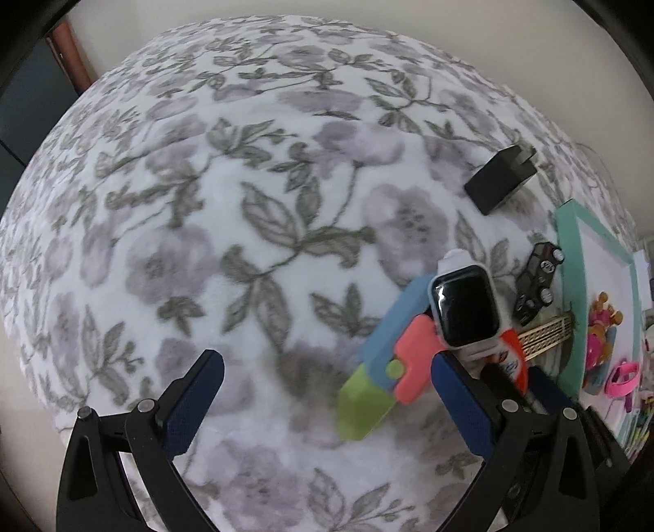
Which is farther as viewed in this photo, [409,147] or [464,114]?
[464,114]

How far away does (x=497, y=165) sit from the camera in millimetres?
127

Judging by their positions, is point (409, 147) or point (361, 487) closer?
point (361, 487)

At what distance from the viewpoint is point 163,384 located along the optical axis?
0.124 metres

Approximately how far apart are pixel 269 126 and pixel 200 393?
0.625 feet

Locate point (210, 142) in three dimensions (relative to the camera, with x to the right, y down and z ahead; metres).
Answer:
(-0.094, -0.114, 0.167)

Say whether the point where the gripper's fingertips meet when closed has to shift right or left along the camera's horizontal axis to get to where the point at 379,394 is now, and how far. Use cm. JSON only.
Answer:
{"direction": "right", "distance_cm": 2.8}

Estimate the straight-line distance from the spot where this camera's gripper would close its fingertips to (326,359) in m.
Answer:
0.010

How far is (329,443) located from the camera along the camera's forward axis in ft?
0.404

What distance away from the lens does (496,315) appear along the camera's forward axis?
0.103m

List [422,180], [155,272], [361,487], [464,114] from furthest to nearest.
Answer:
[464,114] → [422,180] → [155,272] → [361,487]

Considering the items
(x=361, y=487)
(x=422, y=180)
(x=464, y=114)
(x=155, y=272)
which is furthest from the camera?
(x=464, y=114)

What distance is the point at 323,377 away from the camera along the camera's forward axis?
0.133 meters

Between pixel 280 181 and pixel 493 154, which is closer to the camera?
pixel 280 181

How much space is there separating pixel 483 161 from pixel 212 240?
23.3cm

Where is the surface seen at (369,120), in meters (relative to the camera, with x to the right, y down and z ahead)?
(0.037, -0.136, 0.178)

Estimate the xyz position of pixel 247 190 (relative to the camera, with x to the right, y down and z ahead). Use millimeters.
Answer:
(-53, -61, 157)

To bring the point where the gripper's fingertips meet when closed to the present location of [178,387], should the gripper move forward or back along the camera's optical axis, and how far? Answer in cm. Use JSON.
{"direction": "back", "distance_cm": 5.5}

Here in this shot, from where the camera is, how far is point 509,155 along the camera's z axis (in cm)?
12.3

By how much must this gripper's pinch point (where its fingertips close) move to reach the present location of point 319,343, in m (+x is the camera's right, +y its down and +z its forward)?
(-0.003, 0.000, 0.007)

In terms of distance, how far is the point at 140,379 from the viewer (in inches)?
4.84

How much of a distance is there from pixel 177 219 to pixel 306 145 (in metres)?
0.108

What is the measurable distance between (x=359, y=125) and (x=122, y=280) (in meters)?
0.216

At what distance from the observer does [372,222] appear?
157 mm

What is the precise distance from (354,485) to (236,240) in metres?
0.170

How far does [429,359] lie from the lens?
4.68 inches

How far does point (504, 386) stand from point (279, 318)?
13.5 cm
